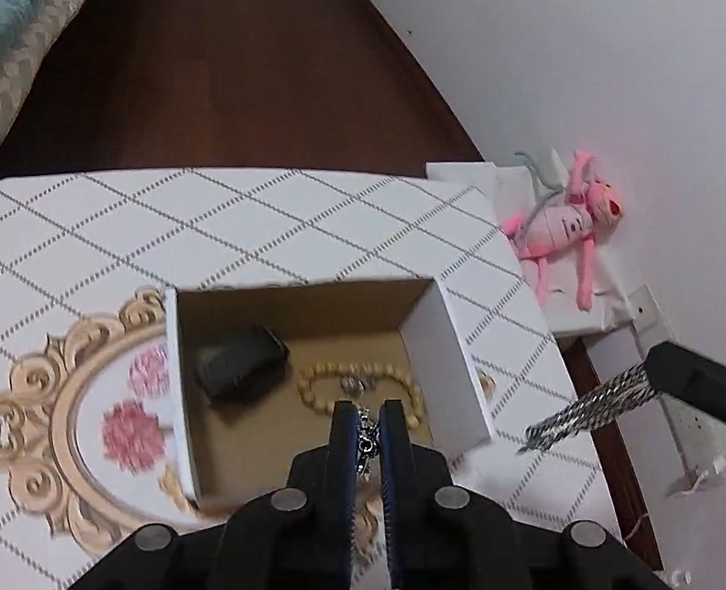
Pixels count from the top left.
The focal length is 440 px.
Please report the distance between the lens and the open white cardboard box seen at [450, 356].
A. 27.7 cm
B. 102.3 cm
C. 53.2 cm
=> A. 27.7 cm
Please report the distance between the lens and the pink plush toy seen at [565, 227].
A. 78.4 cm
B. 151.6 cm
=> A. 78.4 cm
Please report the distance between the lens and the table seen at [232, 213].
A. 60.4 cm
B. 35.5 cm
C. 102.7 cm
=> B. 35.5 cm
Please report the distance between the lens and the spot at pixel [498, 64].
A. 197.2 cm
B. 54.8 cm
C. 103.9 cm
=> C. 103.9 cm
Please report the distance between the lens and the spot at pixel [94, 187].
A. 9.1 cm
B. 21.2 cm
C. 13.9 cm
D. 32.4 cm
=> D. 32.4 cm
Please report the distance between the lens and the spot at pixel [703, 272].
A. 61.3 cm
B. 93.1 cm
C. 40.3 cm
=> A. 61.3 cm
